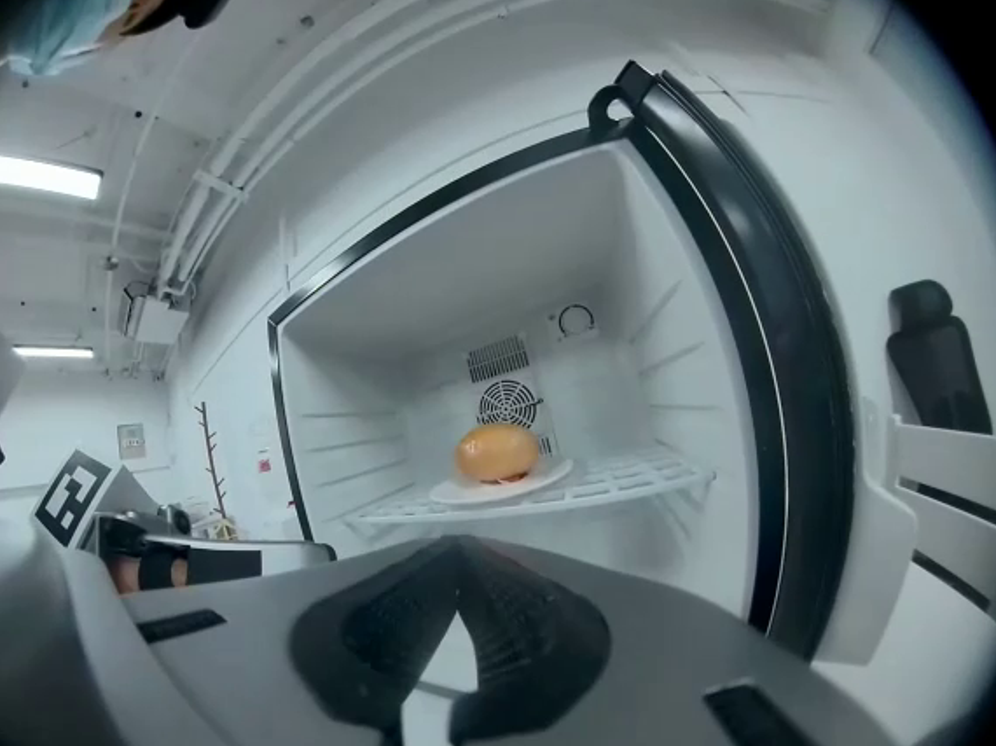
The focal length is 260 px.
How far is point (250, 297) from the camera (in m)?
1.495
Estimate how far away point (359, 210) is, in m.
1.033
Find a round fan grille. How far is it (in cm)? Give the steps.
Pixel: (509, 402)
Edge pixels: (481, 400), (539, 405)
Apparent size = √((539 − 481)² + (405 − 400)²) = 58 px
True size ≈ 8.2 cm
Depth = focal length × true size ÷ apparent size = 260 × 8.2 ÷ 58 = 36.8 cm
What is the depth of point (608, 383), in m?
0.315
